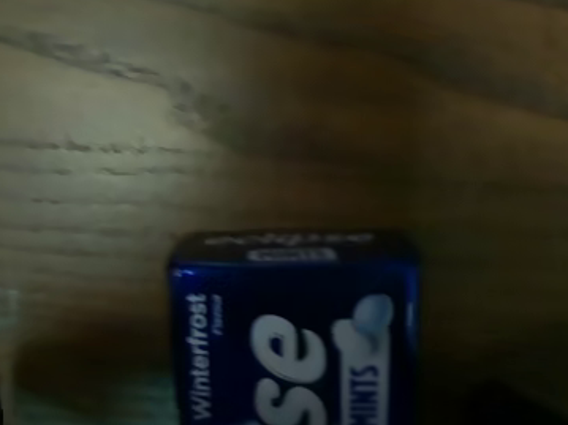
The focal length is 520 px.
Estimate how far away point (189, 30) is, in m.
0.10
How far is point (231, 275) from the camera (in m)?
0.08
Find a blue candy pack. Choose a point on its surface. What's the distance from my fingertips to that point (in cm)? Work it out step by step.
Where the fingertips would meet: pixel (244, 377), depth ≈ 9.9 cm
Blue candy pack: pixel (296, 299), depth ≈ 7.7 cm
Forward = object depth − fingertip depth = 7.7 − 9.9 = -2.2 cm
Right of the fingertips ≈ 0.8 cm
Down from the fingertips ≈ -1.8 cm
Straight-line distance = √(forward² + right² + down²) = √((-2.2)² + 0.8² + (-1.8)²) = 3.0 cm
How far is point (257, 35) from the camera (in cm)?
9.4
